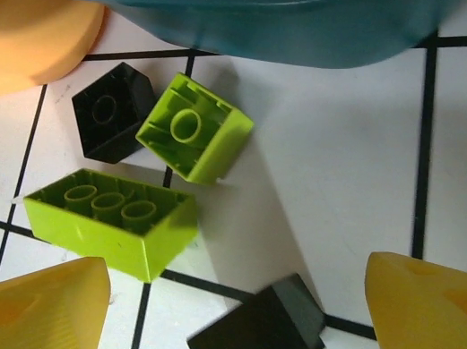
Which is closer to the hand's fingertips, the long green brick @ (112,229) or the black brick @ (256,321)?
the black brick

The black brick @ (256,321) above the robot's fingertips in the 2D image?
no

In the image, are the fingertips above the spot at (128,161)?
no

